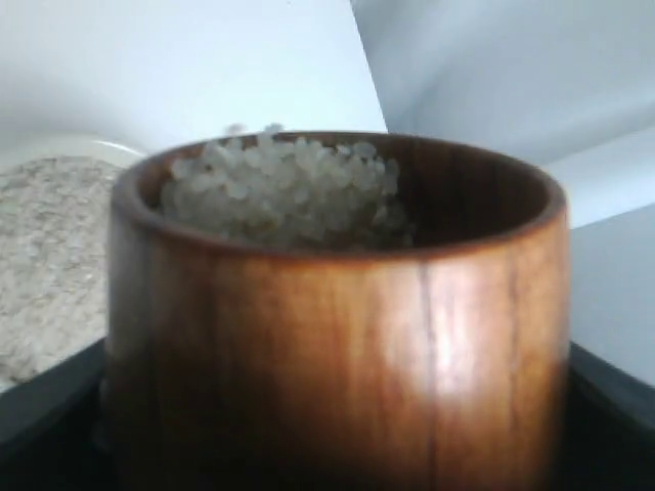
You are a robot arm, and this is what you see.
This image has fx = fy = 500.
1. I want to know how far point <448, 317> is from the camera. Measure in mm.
62 mm.
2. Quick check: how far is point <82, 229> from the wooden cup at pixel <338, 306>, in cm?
20.7 cm.
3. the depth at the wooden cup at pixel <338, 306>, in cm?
5.9 cm.
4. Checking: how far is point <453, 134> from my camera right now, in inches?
21.5 in.
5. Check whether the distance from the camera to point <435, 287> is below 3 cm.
No.
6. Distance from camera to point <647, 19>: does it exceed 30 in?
No.
